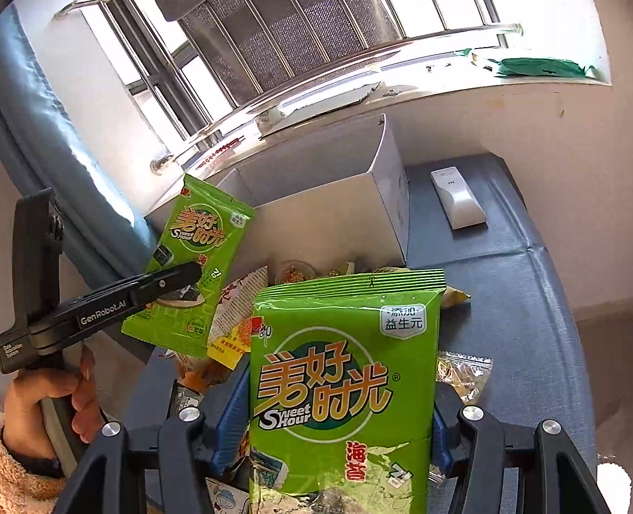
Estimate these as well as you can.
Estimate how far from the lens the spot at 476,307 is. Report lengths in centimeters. Around 22.7 centimeters.
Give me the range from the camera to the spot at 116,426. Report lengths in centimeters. Around 6.0 centimeters.
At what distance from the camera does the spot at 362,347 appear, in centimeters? Around 9.0 centimeters.
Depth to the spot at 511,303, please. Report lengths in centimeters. Around 21.1 centimeters.
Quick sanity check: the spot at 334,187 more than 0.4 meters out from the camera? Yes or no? No.
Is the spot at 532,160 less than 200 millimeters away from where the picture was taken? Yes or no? No.
